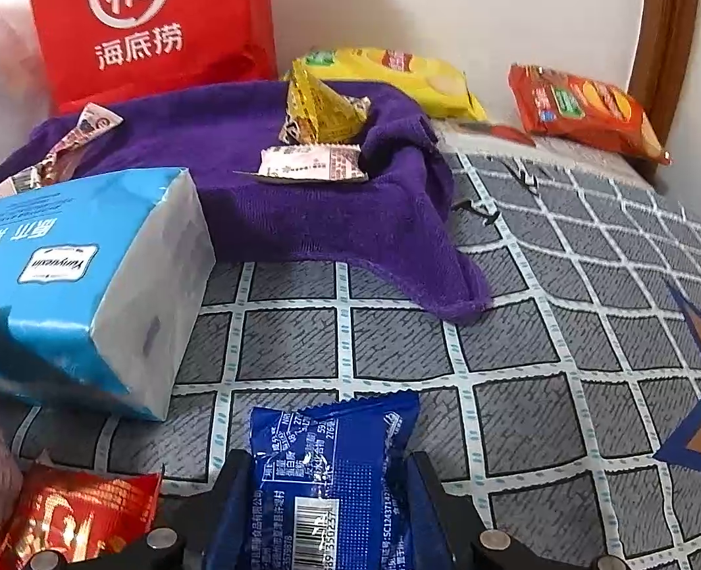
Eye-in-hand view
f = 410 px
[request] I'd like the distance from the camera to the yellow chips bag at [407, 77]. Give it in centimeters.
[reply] The yellow chips bag at [407, 77] is at a depth of 34.4 centimeters.
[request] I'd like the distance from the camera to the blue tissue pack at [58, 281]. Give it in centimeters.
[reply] The blue tissue pack at [58, 281] is at a depth of 9.5 centimeters.
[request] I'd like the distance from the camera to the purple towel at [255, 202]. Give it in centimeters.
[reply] The purple towel at [255, 202] is at a depth of 16.4 centimeters.
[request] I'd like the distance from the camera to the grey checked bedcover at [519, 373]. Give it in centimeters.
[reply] The grey checked bedcover at [519, 373] is at a depth of 13.9 centimeters.
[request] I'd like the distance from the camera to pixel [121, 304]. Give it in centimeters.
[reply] Pixel [121, 304] is at a depth of 10.0 centimeters.
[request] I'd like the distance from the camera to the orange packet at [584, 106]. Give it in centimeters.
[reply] The orange packet at [584, 106] is at a depth of 35.6 centimeters.
